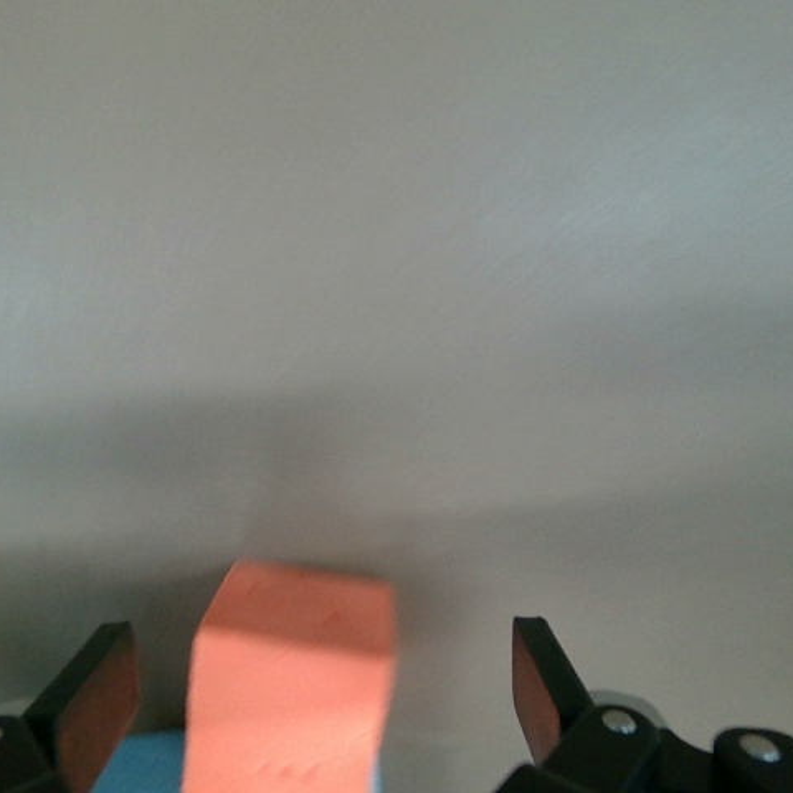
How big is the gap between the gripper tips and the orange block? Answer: 0.037 metres
